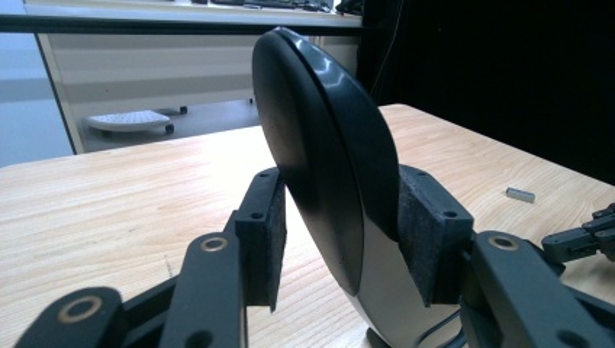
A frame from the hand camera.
Q: Estimate depth: the point at (424,83).
A: 143.7 cm
Q: Pick the farther one: the point at (158,241) or the point at (450,67).
A: The point at (450,67)
Q: Please determine how far apart the point at (450,67) and the point at (424,83) are.
A: 15.2 cm
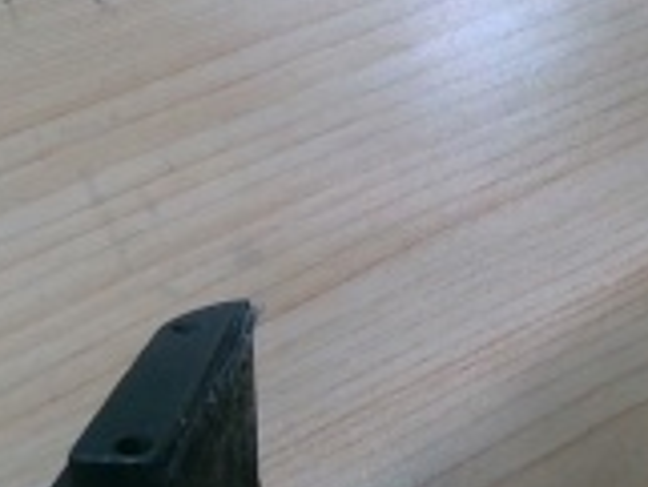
Q: Estimate depth: the point at (179,183).
A: 18.1 cm
Q: Pick the farther one: the point at (235,484) or the point at (6,388).
A: The point at (6,388)
Q: Please determine how far apart the point at (303,251) and the point at (6,388) are.
A: 5.7 cm
